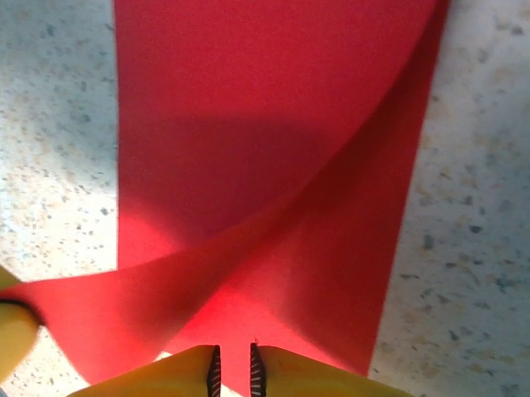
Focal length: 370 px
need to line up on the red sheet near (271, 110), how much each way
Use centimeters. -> Right: 0.9 centimeters, then up: 5.7 centimeters
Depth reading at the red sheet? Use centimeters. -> 9.3 centimeters
